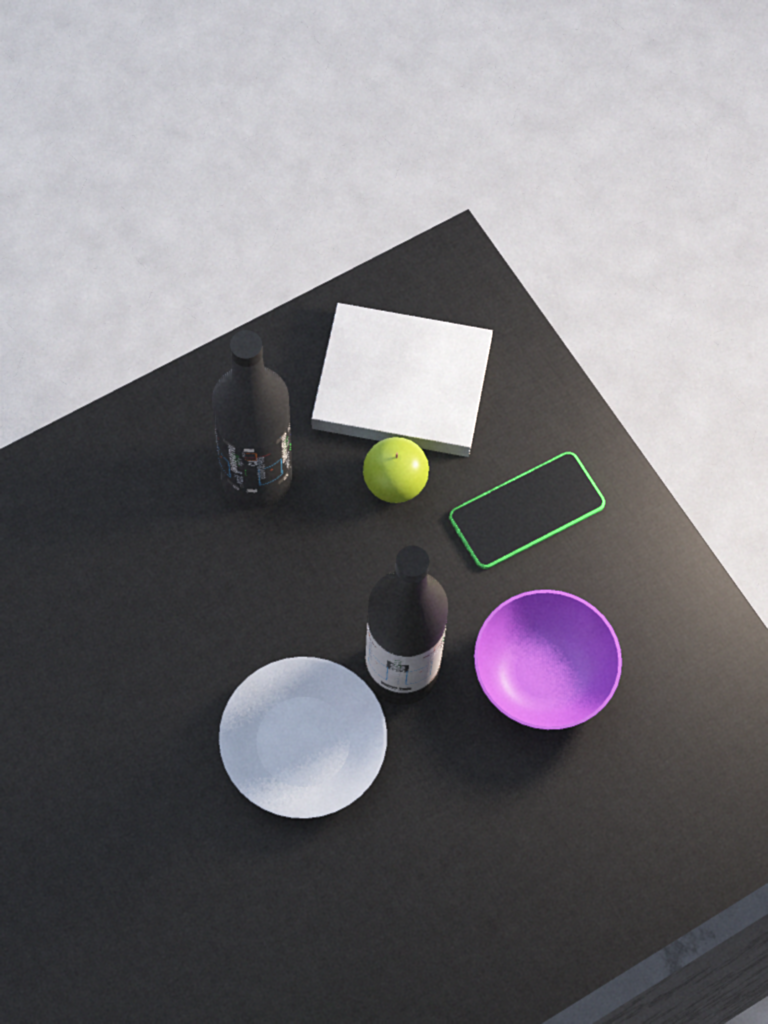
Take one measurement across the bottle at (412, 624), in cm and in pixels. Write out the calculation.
True span ≈ 7.4 cm
Endpoints: (367, 622), (445, 627)
Span in pixels = √((445 − 367)² + (627 − 622)²) = 78 px
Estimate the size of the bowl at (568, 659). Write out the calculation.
True span ≈ 14.7 cm
Endpoints: (475, 659), (620, 659)
Span in pixels = 620 − 475 = 145 px
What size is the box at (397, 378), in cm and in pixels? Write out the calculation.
True span ≈ 17.1 cm
Endpoints: (324, 365), (480, 393)
Span in pixels = √((480 − 324)² + (393 − 365)²) = 158 px
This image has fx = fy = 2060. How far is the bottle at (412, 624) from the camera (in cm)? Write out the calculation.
Distance = focal length × true span ÷ span in pixels = 2060 × 7.4 ÷ 78 = 195.4 cm
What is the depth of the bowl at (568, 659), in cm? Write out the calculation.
Distance = focal length × true span ÷ span in pixels = 2060 × 14.7 ÷ 145 = 208.8 cm
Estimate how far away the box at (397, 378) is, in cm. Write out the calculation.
Distance = focal length × true span ÷ span in pixels = 2060 × 17.1 ÷ 158 = 222.9 cm
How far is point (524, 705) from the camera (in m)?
2.105
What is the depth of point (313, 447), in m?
2.221
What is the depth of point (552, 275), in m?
3.228
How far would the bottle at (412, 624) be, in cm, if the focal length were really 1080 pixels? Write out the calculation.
Distance = focal length × true span ÷ span in pixels = 1080 × 7.4 ÷ 78 = 102.5 cm
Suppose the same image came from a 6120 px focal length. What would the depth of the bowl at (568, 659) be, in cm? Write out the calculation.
Distance = focal length × true span ÷ span in pixels = 6120 × 14.7 ÷ 145 = 620.4 cm
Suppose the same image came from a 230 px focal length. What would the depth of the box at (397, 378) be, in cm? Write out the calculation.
Distance = focal length × true span ÷ span in pixels = 230 × 17.1 ÷ 158 = 24.9 cm
